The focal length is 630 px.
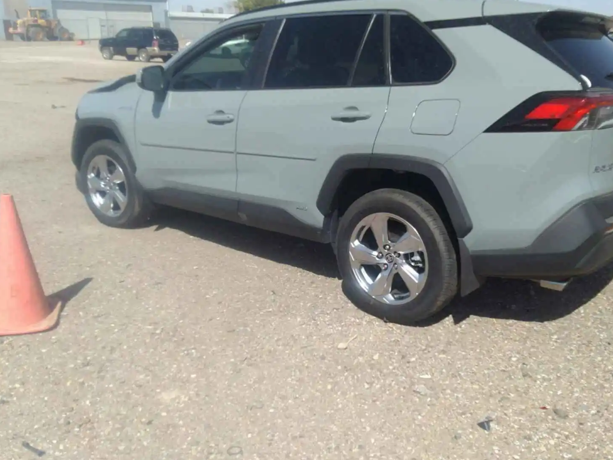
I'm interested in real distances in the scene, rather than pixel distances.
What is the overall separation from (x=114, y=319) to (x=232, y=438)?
1.43 metres

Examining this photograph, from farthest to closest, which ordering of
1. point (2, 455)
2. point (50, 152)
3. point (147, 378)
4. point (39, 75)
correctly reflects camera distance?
point (39, 75), point (50, 152), point (147, 378), point (2, 455)

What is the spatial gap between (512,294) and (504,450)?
1.68 meters

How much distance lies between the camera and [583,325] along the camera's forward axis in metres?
3.75

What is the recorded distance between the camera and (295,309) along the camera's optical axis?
159 inches

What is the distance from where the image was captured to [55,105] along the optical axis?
13.3m

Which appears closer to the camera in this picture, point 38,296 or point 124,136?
point 38,296

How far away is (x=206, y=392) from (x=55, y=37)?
58.3m

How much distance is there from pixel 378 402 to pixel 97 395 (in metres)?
1.40

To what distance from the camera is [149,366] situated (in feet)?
11.2

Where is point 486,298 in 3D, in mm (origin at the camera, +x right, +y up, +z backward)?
(1207, -460, -4153)

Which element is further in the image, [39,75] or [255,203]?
[39,75]

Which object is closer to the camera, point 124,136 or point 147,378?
point 147,378

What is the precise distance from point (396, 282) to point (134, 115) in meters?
2.65

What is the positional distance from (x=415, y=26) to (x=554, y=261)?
5.07ft

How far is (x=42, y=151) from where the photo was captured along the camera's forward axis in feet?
28.9

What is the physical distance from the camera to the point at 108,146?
5.44 metres

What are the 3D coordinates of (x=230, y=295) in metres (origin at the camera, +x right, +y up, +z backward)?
(-0.51, -0.44, -4.27)

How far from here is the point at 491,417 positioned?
2946 mm

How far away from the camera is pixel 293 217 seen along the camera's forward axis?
4145 mm

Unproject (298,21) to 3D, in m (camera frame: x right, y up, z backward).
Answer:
(-0.06, 1.40, -4.20)

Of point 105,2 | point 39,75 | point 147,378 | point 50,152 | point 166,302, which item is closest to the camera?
point 147,378

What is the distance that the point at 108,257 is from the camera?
4.95 m
